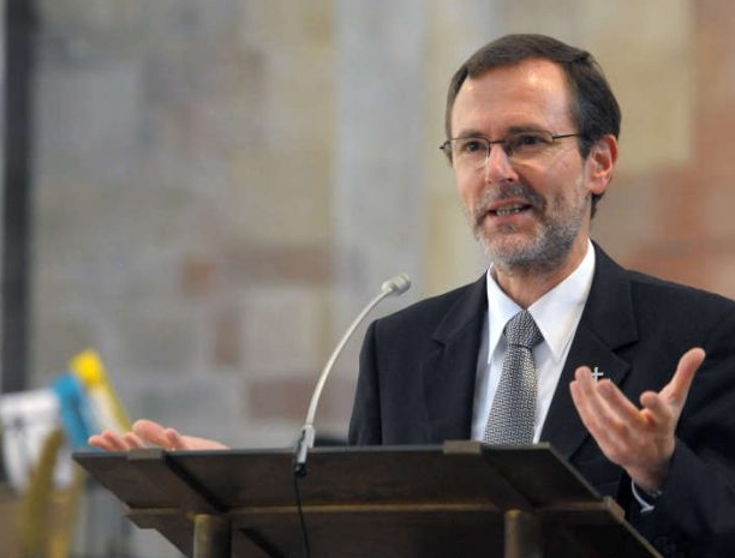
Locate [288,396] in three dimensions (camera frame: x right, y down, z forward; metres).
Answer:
(-0.42, 0.62, 20.52)

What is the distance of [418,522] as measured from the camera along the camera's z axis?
268 inches

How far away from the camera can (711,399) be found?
25.4 feet

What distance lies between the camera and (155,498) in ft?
23.4

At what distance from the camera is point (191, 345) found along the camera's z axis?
69.4 feet

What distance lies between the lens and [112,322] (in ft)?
71.4

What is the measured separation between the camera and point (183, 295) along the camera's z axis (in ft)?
70.1

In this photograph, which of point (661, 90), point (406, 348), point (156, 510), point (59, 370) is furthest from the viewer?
point (59, 370)

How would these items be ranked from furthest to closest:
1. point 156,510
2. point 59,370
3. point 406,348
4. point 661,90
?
1. point 59,370
2. point 661,90
3. point 406,348
4. point 156,510

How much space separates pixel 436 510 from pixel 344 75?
45.3ft

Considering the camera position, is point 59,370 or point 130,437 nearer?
point 130,437

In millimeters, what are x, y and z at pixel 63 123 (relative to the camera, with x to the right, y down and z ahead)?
(-1777, -911, 22661)

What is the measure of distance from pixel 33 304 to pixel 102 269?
31.3 inches

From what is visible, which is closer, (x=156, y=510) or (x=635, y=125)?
(x=156, y=510)

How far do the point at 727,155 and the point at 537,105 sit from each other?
33.1 ft

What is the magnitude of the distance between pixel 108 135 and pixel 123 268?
0.87 meters

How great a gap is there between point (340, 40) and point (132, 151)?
194cm

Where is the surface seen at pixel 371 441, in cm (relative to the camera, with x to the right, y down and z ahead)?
(1, 36, 855)

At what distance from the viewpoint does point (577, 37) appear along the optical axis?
19312mm

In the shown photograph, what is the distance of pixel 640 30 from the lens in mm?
18780

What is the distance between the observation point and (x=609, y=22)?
18999mm

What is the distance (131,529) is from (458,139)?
1333cm
